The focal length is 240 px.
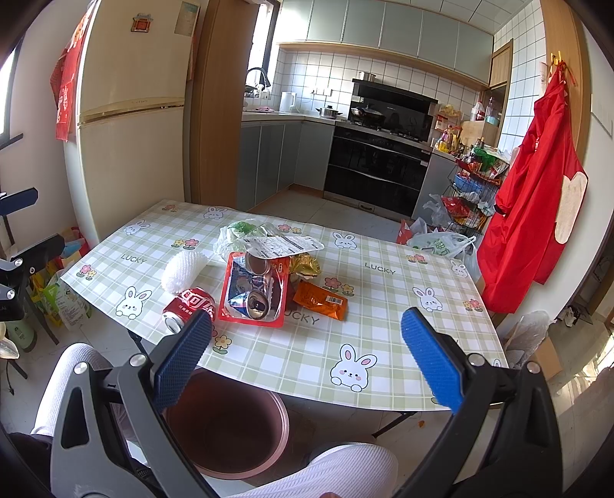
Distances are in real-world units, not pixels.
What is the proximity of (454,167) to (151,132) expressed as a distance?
85.51 inches

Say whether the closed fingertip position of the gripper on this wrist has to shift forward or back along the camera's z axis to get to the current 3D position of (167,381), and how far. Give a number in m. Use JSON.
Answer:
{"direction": "back", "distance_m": 0.063}

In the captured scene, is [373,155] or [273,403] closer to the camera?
[273,403]

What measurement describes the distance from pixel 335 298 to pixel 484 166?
1.467 metres

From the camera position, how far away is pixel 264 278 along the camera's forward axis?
17.52 inches

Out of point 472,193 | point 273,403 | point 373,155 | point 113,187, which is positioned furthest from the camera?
point 373,155

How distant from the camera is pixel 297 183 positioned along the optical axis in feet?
7.984

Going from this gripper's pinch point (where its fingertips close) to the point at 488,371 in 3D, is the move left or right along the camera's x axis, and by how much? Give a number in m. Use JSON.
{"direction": "right", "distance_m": 0.065}

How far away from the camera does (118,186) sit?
24.96 inches

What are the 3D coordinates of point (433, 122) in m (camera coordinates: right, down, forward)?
(1.340, -1.312, 1.995)

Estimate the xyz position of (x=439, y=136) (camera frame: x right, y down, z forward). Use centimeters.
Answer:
(143.3, -118.0, 206.6)

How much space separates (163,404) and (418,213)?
2.336m

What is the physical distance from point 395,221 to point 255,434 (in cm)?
216.0

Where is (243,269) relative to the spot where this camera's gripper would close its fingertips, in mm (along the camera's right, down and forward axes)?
(-119, 8, 296)

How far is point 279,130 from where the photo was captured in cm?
172.7

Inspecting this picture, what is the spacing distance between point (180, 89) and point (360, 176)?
178.9cm

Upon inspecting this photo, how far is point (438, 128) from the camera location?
2.025 m

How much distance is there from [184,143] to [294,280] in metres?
0.817

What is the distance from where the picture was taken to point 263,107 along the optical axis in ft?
7.447

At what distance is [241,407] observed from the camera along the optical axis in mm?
532

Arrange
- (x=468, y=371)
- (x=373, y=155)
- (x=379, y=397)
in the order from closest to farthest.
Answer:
(x=468, y=371) < (x=379, y=397) < (x=373, y=155)

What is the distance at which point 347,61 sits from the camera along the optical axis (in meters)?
2.070

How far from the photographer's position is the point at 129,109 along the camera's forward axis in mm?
544

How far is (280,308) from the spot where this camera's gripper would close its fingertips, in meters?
0.308

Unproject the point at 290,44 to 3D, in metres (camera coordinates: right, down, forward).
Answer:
(-0.191, -2.258, 1.924)

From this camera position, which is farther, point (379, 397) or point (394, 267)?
point (394, 267)

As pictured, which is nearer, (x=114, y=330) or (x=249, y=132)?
(x=114, y=330)
